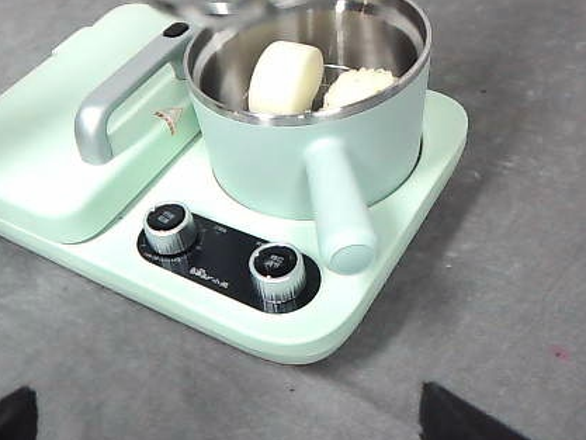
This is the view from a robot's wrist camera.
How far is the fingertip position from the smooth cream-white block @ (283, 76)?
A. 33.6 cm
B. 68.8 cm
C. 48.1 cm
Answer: A
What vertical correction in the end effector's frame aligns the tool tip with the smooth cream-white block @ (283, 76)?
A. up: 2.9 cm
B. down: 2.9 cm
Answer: A
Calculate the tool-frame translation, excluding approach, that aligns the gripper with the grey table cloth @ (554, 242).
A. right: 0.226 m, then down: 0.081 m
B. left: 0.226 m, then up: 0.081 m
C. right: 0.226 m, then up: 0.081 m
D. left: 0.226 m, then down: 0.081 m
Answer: A
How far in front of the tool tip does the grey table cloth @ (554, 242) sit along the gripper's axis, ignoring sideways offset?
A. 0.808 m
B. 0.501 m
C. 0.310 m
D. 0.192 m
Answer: C
